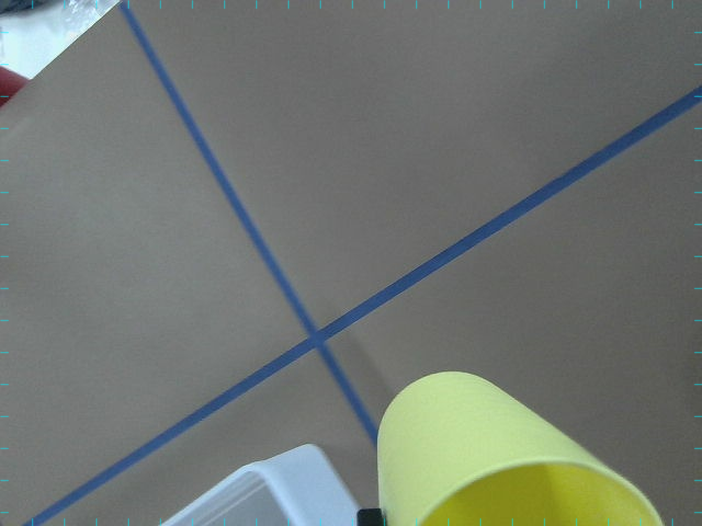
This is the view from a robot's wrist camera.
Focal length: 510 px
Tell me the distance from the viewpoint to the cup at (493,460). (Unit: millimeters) 146 mm
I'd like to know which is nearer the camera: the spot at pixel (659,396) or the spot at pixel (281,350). the spot at pixel (659,396)
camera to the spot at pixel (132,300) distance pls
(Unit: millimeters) 463 mm
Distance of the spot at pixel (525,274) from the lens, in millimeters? 379 mm
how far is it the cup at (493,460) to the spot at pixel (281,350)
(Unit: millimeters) 292 mm
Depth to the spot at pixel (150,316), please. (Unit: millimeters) 456 mm
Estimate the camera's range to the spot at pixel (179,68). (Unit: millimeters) 477 mm
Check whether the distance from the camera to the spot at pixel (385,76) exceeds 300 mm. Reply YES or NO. YES
